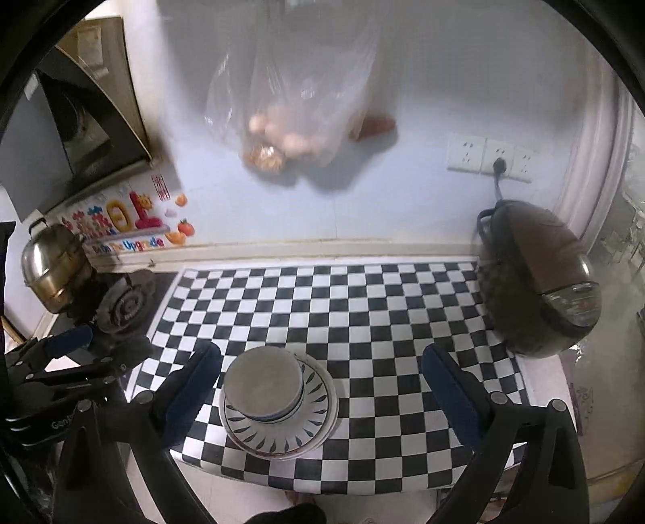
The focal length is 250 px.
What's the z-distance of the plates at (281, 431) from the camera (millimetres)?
Roughly 355 mm.
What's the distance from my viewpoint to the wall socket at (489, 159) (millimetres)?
Estimated at 458 mm.
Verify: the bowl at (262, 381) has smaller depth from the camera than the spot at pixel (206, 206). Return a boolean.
true
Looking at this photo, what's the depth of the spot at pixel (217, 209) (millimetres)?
Its depth is about 645 mm.
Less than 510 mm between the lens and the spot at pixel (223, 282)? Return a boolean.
false
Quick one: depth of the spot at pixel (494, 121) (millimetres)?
Around 386 mm.
